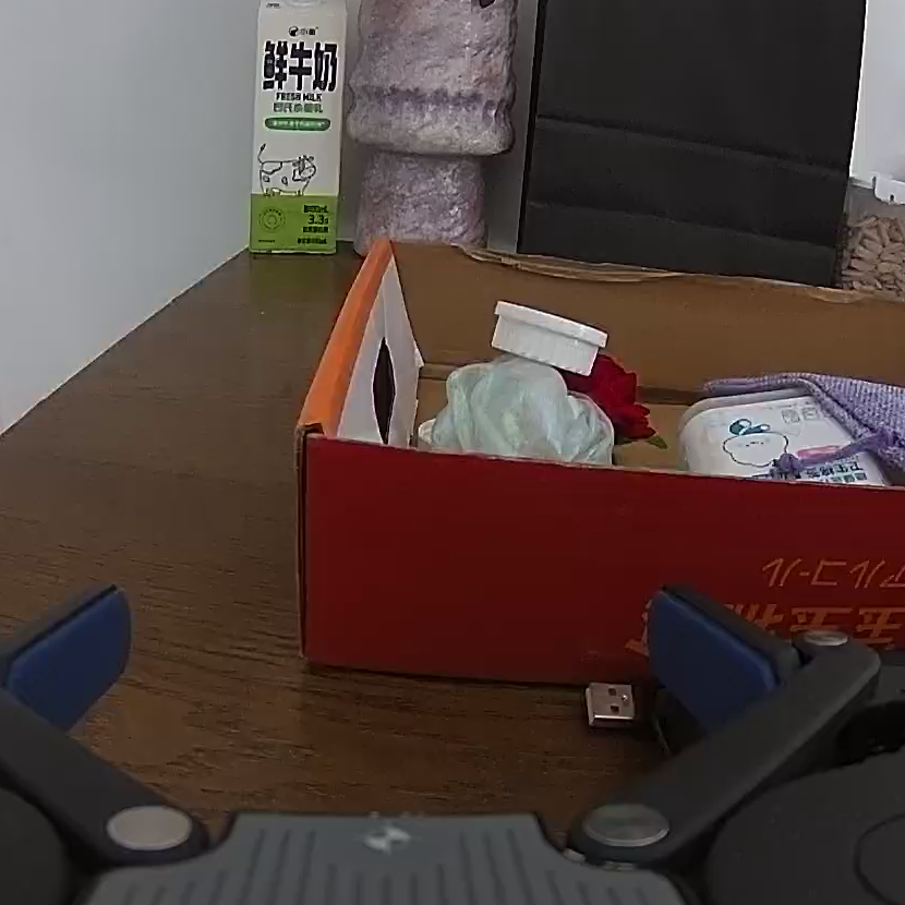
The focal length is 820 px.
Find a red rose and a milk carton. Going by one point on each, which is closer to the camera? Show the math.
Red rose: at (605, 385), depth ≈ 29.2 cm
Milk carton: at (302, 16), depth ≈ 59.5 cm
Compare the depths: 29.2 < 59.5
Closer to the camera: red rose
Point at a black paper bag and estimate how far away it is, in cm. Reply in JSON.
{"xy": [697, 31], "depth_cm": 54.3}
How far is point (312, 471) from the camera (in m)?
0.19
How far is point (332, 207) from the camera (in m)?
0.65
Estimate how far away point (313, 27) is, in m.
0.60
